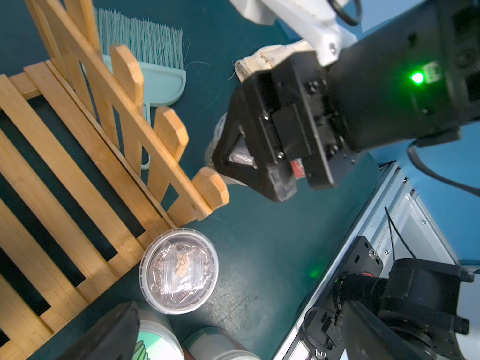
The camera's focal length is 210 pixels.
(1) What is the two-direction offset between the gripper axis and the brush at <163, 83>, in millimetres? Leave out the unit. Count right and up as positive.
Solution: [-100, 72]
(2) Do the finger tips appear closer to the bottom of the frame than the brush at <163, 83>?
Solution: yes
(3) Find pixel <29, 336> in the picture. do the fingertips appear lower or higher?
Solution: higher
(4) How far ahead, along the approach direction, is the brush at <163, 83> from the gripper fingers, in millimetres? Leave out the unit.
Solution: 244
